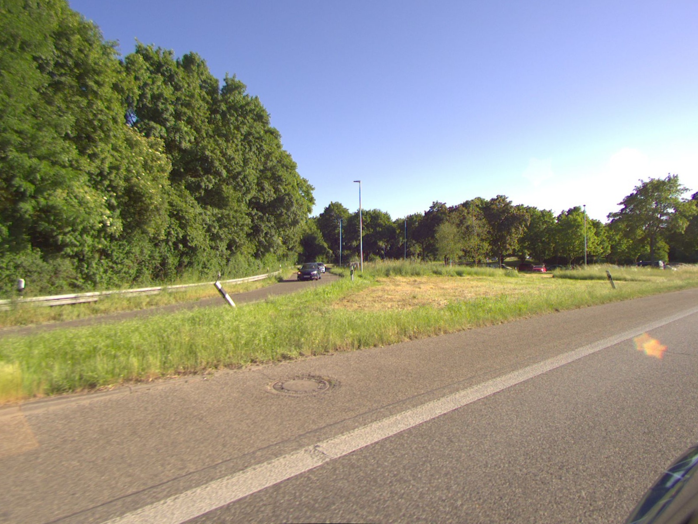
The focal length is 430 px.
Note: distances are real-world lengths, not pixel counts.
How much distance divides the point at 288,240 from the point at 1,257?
49.0 m

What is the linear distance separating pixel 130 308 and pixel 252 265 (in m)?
23.4

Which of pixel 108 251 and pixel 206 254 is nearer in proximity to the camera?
pixel 108 251

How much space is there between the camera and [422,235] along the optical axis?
78180mm

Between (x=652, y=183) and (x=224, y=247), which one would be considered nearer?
(x=224, y=247)

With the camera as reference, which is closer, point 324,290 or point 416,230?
point 324,290

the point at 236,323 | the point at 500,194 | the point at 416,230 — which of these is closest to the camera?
the point at 236,323

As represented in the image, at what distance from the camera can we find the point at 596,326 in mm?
10116

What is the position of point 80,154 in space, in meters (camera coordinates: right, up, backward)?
(-10.94, 4.21, -17.08)

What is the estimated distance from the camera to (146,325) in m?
6.48

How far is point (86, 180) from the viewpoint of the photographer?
16023 millimetres

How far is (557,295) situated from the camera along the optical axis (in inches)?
583

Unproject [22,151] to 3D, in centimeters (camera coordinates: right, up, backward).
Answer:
(-1020, 330, -1304)

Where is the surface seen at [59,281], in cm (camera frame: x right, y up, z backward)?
(-1083, -70, -1575)

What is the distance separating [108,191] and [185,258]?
7.70 metres

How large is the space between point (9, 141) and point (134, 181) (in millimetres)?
5319

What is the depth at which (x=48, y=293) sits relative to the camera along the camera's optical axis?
15.7 metres

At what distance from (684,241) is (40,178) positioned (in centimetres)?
7904

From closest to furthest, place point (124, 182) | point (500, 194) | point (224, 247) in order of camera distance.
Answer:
point (124, 182)
point (224, 247)
point (500, 194)

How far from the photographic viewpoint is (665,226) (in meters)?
65.6

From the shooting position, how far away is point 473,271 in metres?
40.0

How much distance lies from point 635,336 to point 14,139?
1654 cm

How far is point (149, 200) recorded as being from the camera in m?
17.7
